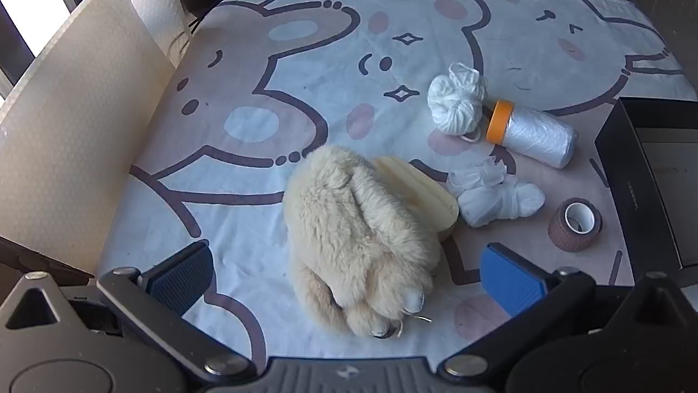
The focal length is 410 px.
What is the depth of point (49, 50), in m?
0.35
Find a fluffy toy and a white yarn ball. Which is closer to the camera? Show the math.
Fluffy toy: at (352, 245), depth ≈ 26.6 cm
White yarn ball: at (455, 98), depth ≈ 37.5 cm
Comparison: 26.6 < 37.5
Closer: fluffy toy
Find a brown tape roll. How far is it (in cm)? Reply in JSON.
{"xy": [575, 223], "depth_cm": 31.1}
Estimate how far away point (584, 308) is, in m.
0.08
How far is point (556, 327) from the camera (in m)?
0.07
